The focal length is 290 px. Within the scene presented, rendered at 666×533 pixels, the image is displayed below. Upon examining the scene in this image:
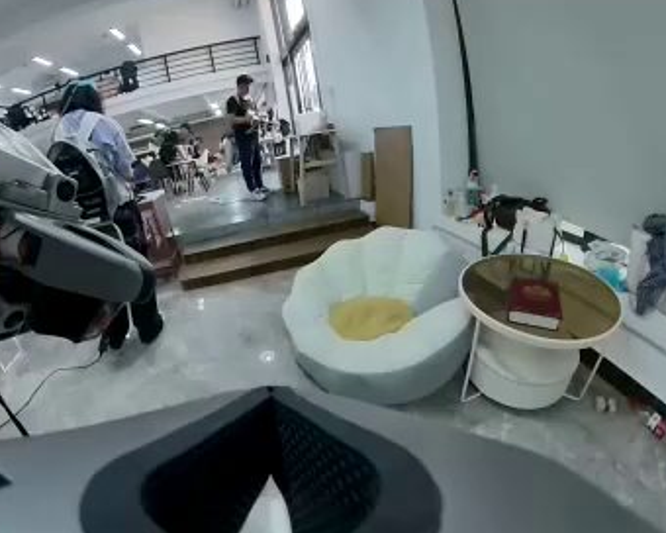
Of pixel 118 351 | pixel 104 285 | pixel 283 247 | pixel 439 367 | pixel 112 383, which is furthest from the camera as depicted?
pixel 283 247

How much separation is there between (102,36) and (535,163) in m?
9.12

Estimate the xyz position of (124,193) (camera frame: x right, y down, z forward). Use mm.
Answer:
(-1053, -370, 1239)

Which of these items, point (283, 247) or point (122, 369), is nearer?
point (122, 369)

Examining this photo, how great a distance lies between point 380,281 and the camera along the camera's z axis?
1.60 m

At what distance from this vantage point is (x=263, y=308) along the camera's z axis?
195.5 centimetres

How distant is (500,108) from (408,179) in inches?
35.71

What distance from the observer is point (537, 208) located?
1.48m

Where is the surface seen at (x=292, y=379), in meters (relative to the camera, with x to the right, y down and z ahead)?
(-0.185, 0.556, 1.403)

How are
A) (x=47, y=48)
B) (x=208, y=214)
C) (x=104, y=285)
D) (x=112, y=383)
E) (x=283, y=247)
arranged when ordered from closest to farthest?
(x=104, y=285)
(x=112, y=383)
(x=283, y=247)
(x=208, y=214)
(x=47, y=48)

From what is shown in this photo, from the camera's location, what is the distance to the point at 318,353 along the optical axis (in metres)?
1.24

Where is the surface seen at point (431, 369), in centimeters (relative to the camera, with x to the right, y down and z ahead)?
(37.6, 38.4, 109.0)

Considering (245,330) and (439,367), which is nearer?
(439,367)

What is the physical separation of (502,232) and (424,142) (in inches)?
33.95

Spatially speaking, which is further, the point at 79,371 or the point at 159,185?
the point at 159,185

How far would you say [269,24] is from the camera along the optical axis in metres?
5.54

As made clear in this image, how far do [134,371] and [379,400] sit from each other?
1.36 meters

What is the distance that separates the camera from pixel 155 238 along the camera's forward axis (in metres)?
2.22

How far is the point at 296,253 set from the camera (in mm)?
2468

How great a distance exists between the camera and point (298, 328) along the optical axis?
1.39 metres

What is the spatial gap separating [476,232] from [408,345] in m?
1.03

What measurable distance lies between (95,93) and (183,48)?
7.04 m

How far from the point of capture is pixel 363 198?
3187 mm
